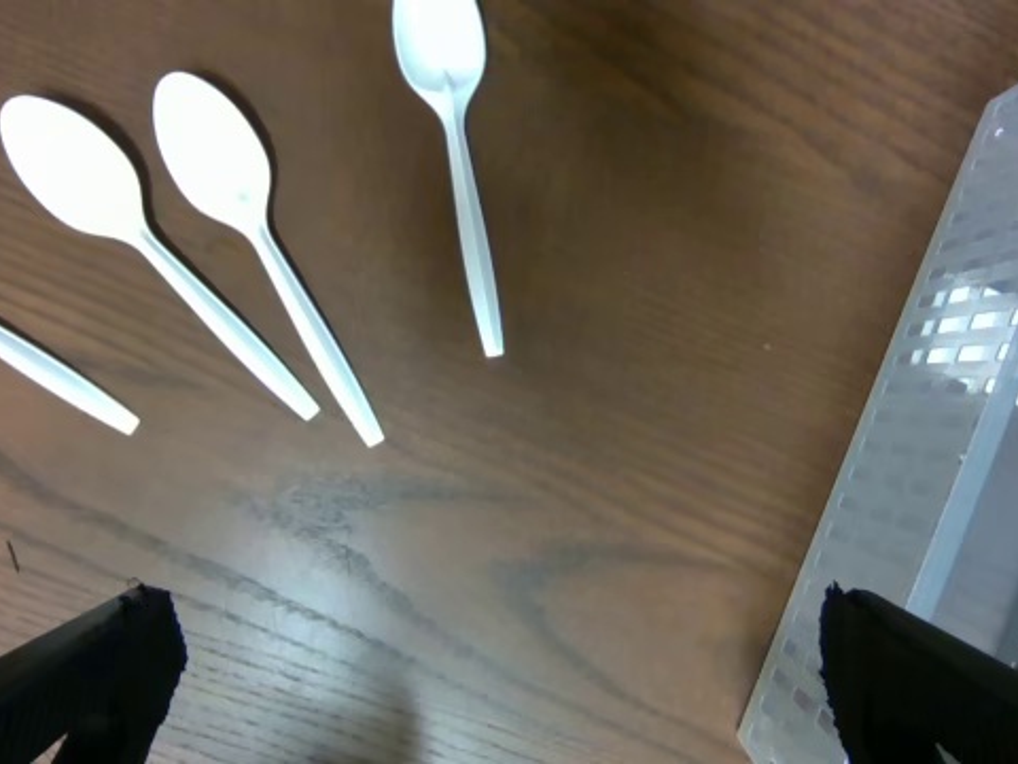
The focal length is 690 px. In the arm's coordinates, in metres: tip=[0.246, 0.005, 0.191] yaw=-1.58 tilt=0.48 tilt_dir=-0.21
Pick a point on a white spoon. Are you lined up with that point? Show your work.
White spoon: at (75, 170)
Going straight down, the gripper lands at: (442, 465)
Offset right in the image ~ -0.150 m
Offset up in the image ~ 0.120 m
Image right, in the arm's axes = (cos(yaw), sin(yaw)) = (cos(-1.58), sin(-1.58)) = (-0.009, -1.000)
Image up, in the arm's axes = (-sin(yaw), cos(yaw)) = (1.000, -0.009)
Move = offset right * image right + offset up * image up = -0.150 * (-0.009, -1.000) + 0.120 * (1.000, -0.009) = (0.121, 0.149) m
Goal = tip + move = (0.246, 0.005) + (0.121, 0.149) = (0.367, 0.154) m
Distance to move = sqrt(0.121**2 + 0.149**2) = 0.192 m
Lined up (within 0.02 m)? 0.192 >= 0.02, so no
